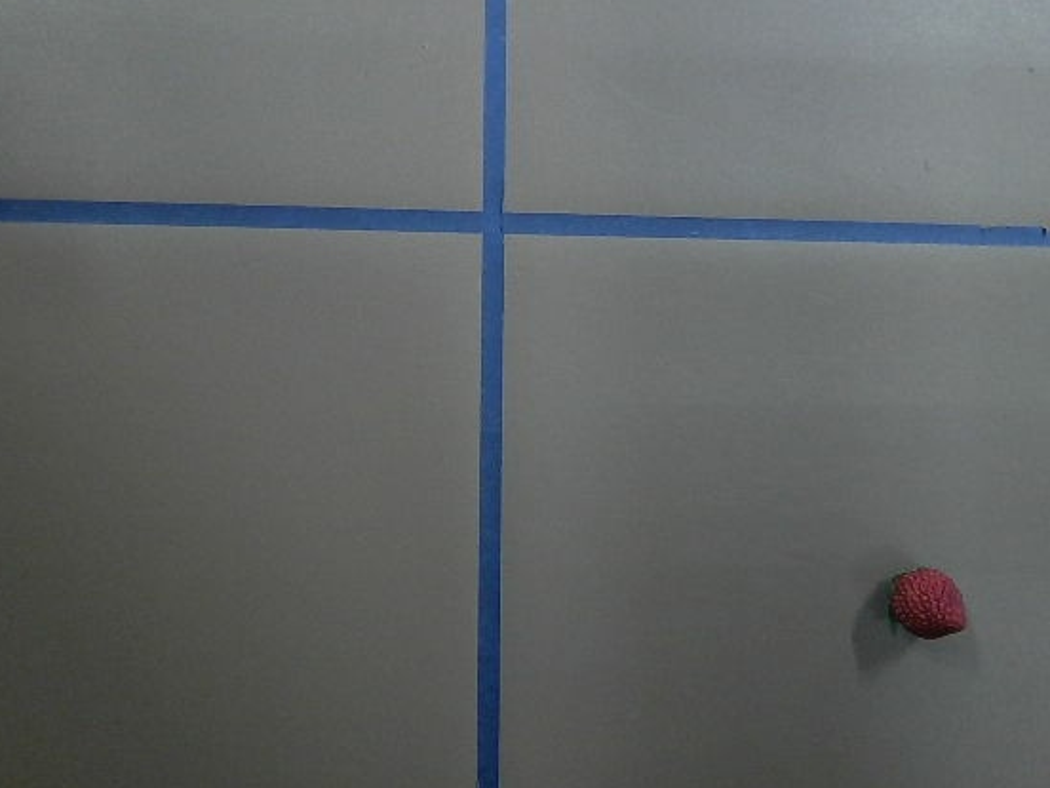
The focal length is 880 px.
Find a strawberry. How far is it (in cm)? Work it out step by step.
Location: (927, 598)
Opposite edges: (928, 568), (928, 638)
Span in the image = 638 - 568 = 70 px
Actual span ≈ 3.0 cm
Distance from the camera = focal length · actual span / span in the image = 880 · 3.0 / 70 = 37.7 cm
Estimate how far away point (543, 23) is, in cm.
40.3
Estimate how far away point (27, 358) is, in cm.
37.8
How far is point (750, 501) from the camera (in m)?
0.409
